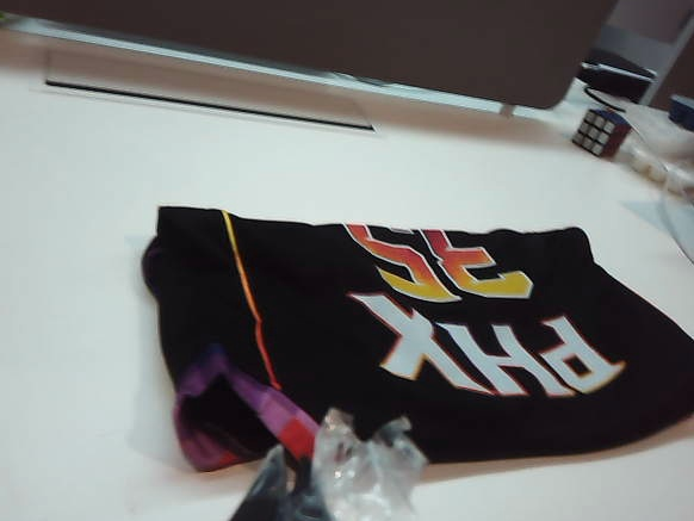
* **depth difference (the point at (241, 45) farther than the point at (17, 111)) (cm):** 22.4
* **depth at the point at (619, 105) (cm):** 100.3
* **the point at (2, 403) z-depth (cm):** 26.8
